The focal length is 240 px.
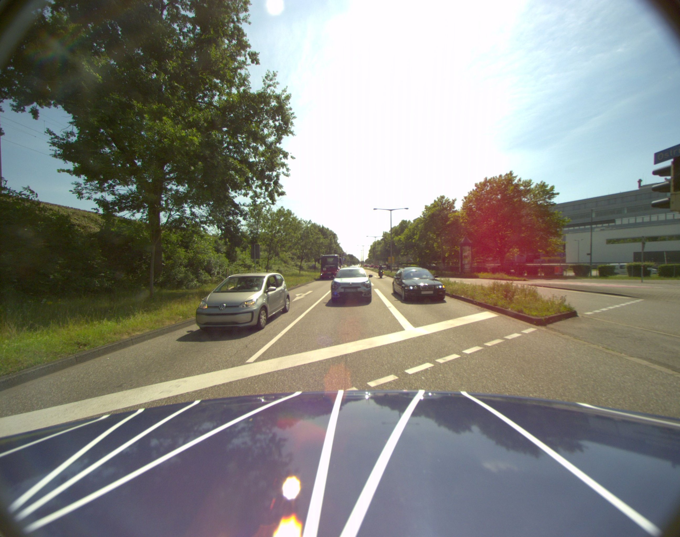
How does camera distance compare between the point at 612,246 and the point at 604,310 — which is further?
the point at 612,246

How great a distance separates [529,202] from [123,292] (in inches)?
1759

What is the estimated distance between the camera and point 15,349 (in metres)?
4.71

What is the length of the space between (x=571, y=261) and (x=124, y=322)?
105m

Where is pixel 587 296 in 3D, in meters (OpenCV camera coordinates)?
(12.59, 1.28, 12.22)

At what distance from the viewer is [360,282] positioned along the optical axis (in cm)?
1061

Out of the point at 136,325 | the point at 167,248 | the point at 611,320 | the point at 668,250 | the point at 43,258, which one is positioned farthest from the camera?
the point at 668,250

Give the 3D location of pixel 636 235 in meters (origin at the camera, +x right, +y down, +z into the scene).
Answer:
(79.86, -9.68, 64.53)

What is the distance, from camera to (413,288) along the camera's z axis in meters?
9.91

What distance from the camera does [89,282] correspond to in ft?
31.3

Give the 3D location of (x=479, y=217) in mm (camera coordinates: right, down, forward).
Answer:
(22137, -8567, 38142)

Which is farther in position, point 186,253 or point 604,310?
point 186,253

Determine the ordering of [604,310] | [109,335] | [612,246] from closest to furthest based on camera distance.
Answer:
[109,335]
[604,310]
[612,246]

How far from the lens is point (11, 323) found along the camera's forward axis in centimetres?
606

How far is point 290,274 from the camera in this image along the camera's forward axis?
33.9 metres

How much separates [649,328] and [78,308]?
16701 mm

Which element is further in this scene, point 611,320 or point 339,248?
point 339,248

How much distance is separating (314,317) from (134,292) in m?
10.8

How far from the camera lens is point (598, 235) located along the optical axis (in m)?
70.7

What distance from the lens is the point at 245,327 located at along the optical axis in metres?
5.65

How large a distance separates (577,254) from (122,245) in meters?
106

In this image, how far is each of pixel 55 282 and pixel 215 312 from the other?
27.0 ft

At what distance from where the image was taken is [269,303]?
681 centimetres
